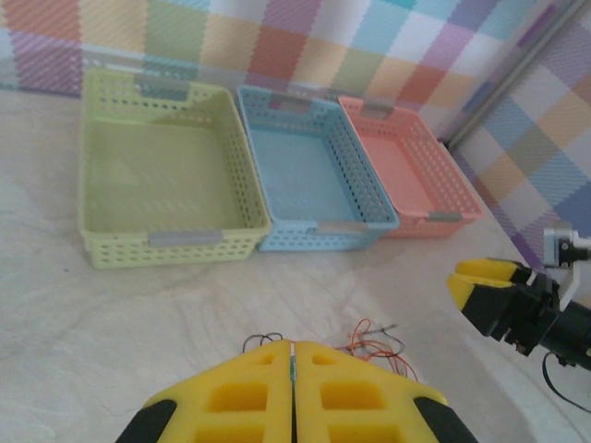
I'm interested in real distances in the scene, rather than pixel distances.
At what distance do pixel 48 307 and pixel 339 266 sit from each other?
0.374 m

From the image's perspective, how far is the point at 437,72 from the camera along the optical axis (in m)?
0.780

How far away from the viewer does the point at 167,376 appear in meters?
0.378

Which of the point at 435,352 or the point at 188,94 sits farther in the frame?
the point at 188,94

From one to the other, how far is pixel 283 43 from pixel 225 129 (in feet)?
0.625

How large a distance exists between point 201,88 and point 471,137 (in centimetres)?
71.6

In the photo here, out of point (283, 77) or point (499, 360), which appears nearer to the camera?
point (499, 360)

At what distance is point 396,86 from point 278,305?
1.837 feet

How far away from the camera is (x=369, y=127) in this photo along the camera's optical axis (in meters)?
0.780

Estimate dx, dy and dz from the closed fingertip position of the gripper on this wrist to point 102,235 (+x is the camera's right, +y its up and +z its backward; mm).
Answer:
(-187, 22, -265)

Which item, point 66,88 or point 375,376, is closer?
point 375,376

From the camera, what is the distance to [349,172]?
2.127ft

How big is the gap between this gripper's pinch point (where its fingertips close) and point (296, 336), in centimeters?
38.2

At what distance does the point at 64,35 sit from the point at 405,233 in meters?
0.611

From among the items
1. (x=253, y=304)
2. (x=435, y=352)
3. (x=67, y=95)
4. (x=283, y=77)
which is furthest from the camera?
(x=283, y=77)

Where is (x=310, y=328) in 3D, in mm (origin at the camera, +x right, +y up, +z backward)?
(27, -137, -472)

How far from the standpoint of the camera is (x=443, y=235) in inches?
26.73

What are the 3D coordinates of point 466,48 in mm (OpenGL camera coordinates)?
(368, 364, -749)

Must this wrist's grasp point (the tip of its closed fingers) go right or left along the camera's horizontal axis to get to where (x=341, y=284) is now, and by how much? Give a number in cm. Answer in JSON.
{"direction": "right", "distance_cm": 7.4}

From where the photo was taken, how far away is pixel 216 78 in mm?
645

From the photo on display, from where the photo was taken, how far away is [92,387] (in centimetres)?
34.9

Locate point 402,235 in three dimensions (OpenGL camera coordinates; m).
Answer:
(0.196, -0.023, -0.636)

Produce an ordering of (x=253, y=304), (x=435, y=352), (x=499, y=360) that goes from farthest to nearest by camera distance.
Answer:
(x=499, y=360) → (x=435, y=352) → (x=253, y=304)

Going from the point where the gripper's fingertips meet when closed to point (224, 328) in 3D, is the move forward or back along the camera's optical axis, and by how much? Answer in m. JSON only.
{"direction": "forward", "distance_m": 0.339}

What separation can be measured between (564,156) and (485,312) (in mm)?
582

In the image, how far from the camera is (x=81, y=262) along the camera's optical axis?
41.8 centimetres

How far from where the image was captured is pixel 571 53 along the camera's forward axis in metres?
0.736
